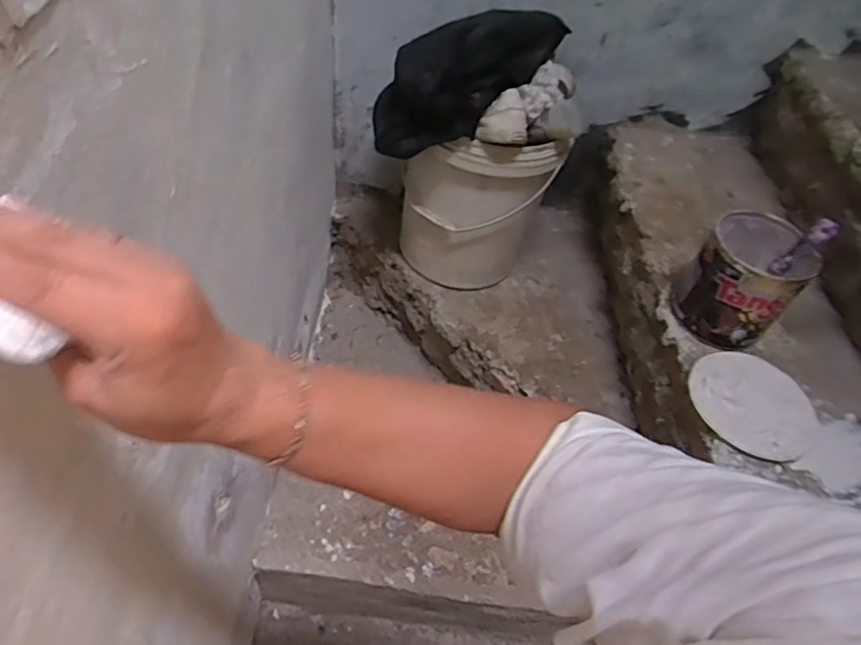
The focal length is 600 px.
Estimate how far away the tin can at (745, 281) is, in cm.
94.0
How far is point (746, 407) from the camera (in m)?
0.848
